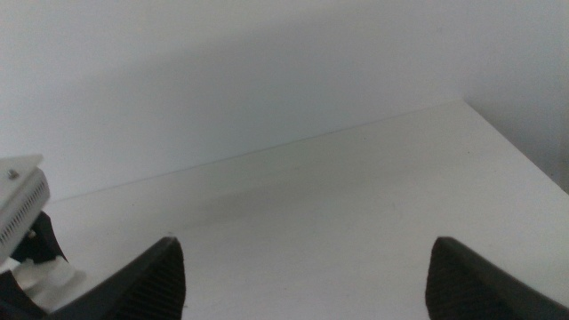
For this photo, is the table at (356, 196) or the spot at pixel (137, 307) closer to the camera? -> spot at pixel (137, 307)
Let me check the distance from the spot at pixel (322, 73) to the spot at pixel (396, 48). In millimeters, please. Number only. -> 112
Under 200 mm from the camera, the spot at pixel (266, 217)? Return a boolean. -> false
